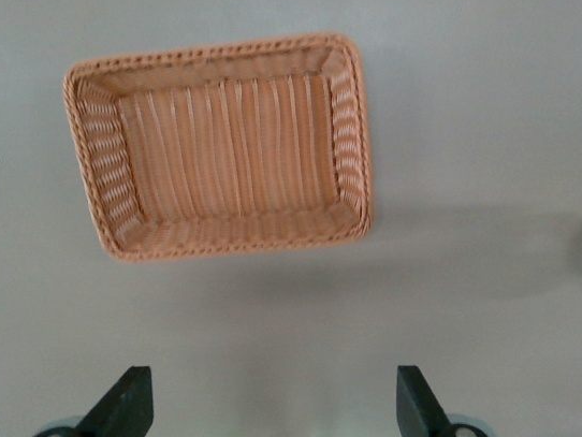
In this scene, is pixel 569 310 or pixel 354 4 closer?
pixel 354 4

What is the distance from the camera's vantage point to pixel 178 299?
60.9 cm

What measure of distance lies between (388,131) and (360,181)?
3.61 inches

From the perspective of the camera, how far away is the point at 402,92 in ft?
1.718

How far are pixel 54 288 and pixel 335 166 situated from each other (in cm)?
44.4

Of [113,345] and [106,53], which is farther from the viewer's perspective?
[113,345]

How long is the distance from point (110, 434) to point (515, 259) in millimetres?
584

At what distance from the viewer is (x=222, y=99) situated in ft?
1.730

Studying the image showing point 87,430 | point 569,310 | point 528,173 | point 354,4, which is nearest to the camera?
point 87,430

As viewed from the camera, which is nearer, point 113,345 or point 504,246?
point 504,246

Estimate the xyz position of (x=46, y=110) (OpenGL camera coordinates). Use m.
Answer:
(-0.319, 0.142, -0.548)

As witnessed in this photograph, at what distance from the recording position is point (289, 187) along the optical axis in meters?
0.556

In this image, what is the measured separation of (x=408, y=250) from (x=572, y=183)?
235 millimetres

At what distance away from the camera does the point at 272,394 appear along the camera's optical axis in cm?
64.4

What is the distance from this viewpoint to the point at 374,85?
523 mm

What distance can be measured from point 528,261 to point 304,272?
0.316m

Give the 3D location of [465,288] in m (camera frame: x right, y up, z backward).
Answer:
(0.249, -0.100, -0.587)

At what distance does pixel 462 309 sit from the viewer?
59.5cm

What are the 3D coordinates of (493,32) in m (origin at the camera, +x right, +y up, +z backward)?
(0.249, 0.228, -0.501)

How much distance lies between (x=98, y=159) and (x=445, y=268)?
1.579 ft

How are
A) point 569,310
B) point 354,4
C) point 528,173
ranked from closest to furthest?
1. point 354,4
2. point 528,173
3. point 569,310

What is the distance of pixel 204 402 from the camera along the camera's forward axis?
2.140 ft

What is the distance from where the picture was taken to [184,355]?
632 millimetres
